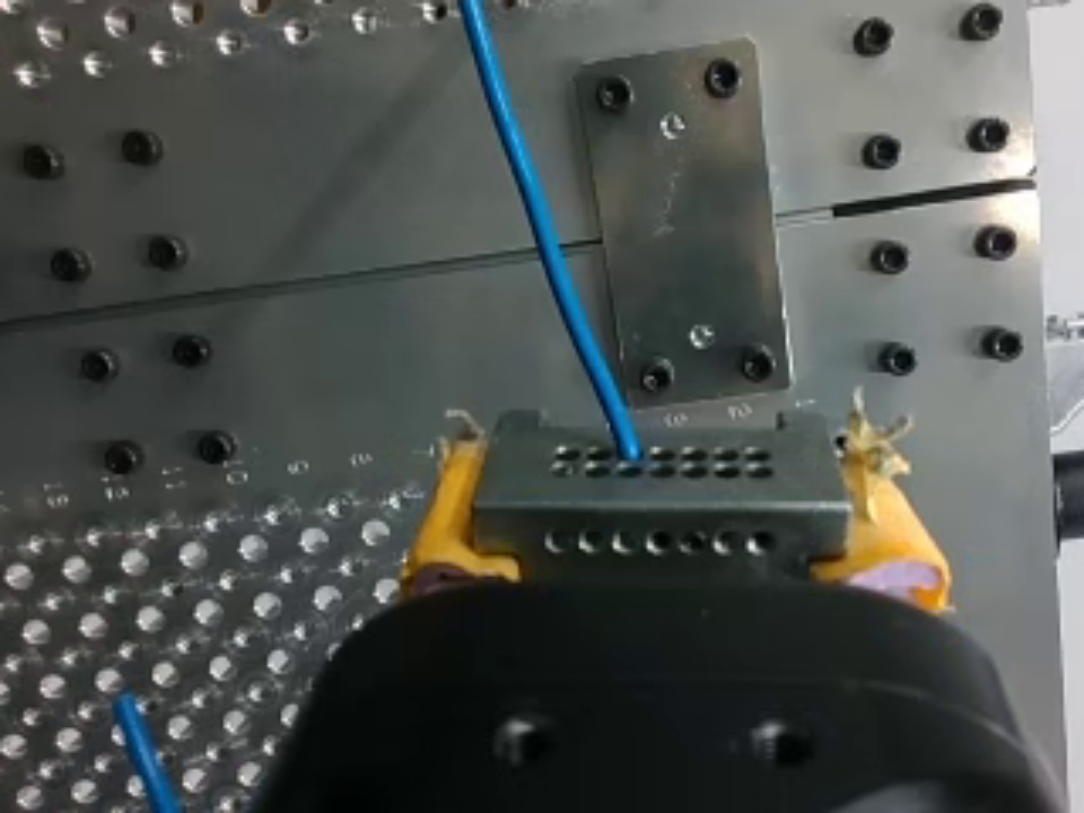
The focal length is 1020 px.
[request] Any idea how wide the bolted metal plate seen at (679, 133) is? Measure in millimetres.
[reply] About 48 millimetres.
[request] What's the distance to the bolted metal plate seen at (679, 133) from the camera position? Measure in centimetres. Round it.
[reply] About 29 centimetres.
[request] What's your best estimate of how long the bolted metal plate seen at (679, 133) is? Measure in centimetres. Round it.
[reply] About 10 centimetres.
